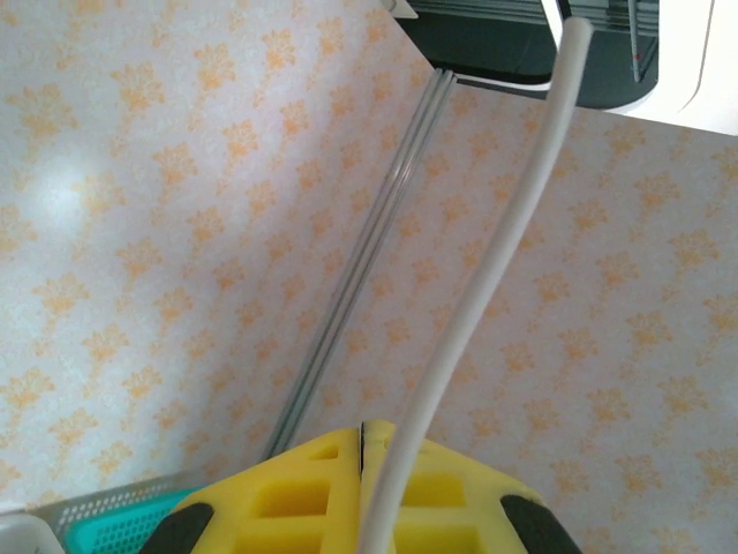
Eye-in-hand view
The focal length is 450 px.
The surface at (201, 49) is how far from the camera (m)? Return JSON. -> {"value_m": 0.512}
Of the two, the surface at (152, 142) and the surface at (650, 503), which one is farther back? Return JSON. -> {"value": "surface at (650, 503)"}
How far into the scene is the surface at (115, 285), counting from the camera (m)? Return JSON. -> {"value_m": 0.553}
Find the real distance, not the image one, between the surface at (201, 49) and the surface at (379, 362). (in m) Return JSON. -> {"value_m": 0.586}
